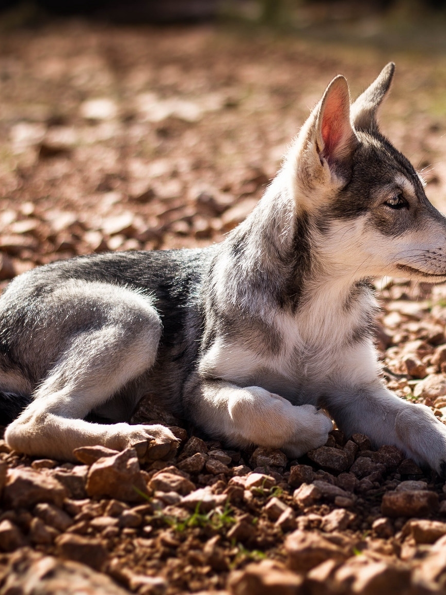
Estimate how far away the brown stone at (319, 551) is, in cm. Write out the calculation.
Endpoints: (284, 551), (347, 551)
Real size ≈ 22.8 cm
Size in the image = 347 - 284 = 63 px
Focal length ≈ 870 px
Depth = focal length × real size / size in the image = 870 × 22.8 / 63 = 314.9 cm
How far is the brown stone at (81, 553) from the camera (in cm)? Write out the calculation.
Endpoints: (55, 539), (107, 558)
Real size ≈ 19.7 cm
Size in the image = √((107 - 55)² + (558 - 539)²) = 55 px
Depth = focal length × real size / size in the image = 870 × 19.7 / 55 = 311.6 cm
